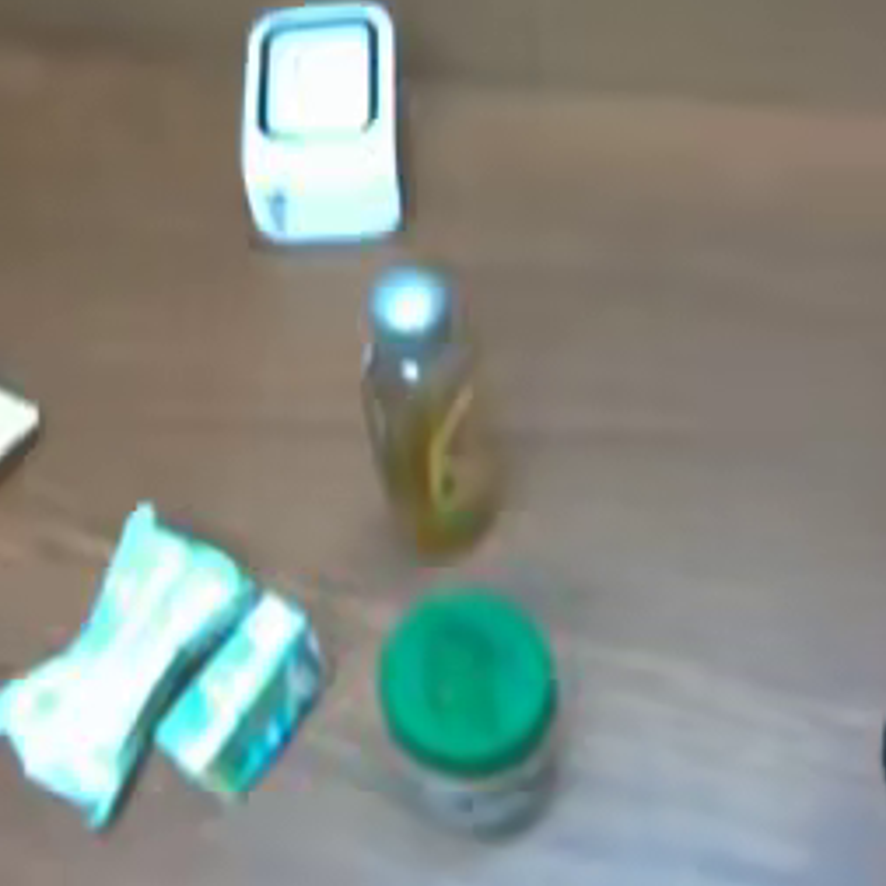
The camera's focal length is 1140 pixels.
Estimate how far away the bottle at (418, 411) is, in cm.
47.2
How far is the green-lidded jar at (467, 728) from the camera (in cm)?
45.9
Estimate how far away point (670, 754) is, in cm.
46.5
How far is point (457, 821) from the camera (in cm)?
45.0
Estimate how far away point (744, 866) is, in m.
0.434
